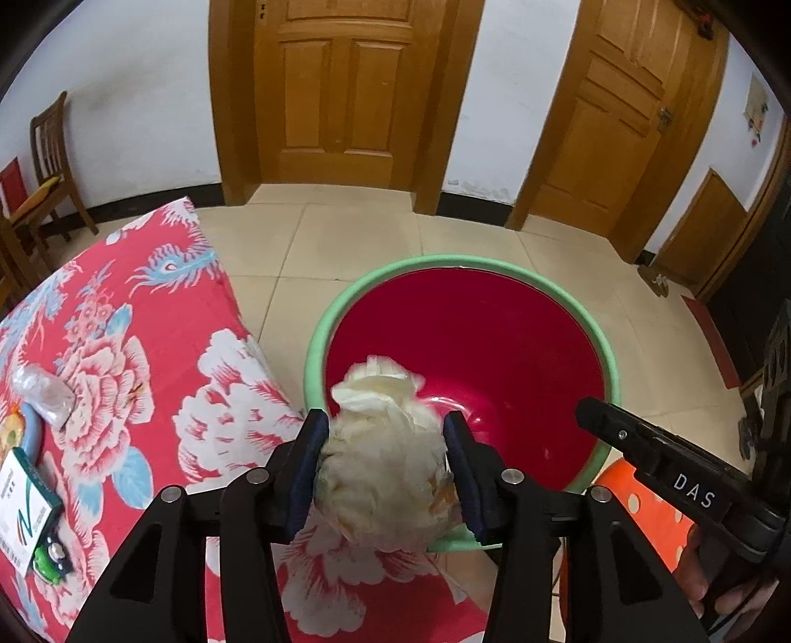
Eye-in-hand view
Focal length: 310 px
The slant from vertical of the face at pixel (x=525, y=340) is 3°.
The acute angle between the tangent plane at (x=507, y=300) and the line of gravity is 4°.
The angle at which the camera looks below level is 50°.
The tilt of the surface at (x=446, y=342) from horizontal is 86°.
